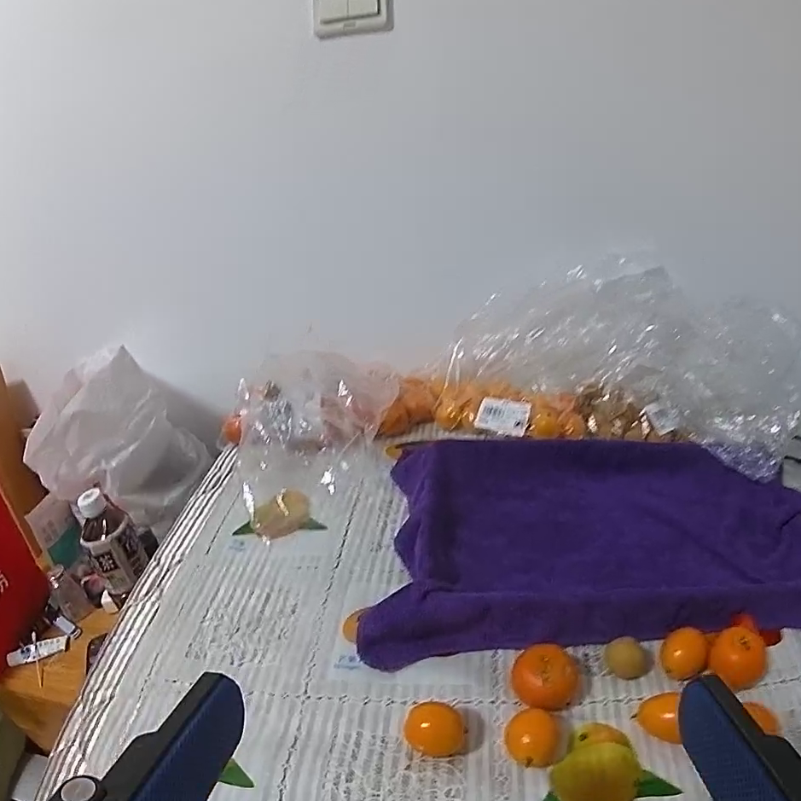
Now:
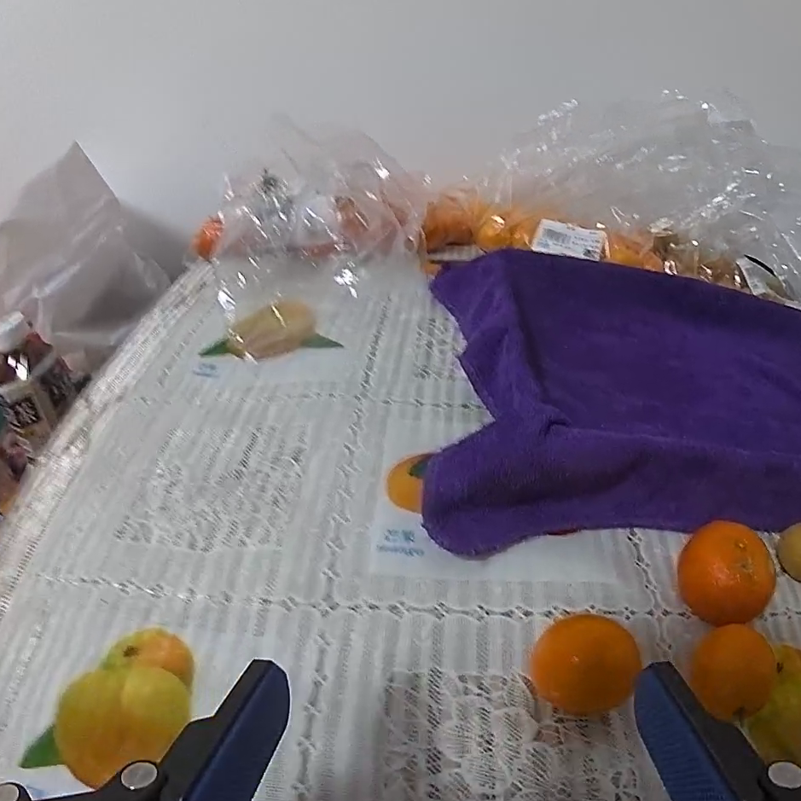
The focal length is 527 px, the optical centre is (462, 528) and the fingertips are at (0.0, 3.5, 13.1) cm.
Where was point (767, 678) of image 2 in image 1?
[563, 743]
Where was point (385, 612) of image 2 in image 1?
[336, 701]
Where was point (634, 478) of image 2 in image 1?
[489, 620]
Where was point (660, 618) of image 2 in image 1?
[499, 705]
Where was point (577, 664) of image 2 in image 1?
[424, 728]
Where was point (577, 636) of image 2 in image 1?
[424, 713]
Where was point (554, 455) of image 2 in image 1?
[428, 612]
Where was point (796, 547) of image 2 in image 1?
[612, 655]
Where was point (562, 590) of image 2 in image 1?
[438, 689]
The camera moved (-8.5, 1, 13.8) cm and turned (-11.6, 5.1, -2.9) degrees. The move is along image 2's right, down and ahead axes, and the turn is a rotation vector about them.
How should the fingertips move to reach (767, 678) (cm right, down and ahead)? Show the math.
Match in image 1: (563, 743)
Lens distortion: too large to triangulate
Depth by eye ≈ 15.3 cm
Right of the camera ≈ 10.4 cm
Down from the camera ≈ 5.1 cm
Offset = (right, down, depth) - fingertips = (10.4, 5.1, 15.3) - (0.0, 3.5, 13.1) = (10.4, 1.6, 2.2) cm
Between the fingers? no
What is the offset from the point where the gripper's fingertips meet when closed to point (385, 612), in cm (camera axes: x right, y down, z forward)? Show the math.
Match in image 1: (336, 701)
Lens distortion: too large to triangulate
Depth by eye ≈ 18.1 cm
Right of the camera = (x - centre x) × depth / focal length = (385 - 462) × 18.1 / 527 = -2.6 cm
Down from the camera = (y - centre y) × depth / focal length = (612 - 528) × 18.1 / 527 = 2.9 cm
Offset = (right, down, depth) - fingertips = (-2.6, 2.9, 18.1) - (0.0, 3.5, 13.1) = (-2.6, -0.6, 5.0) cm
Between the fingers? no
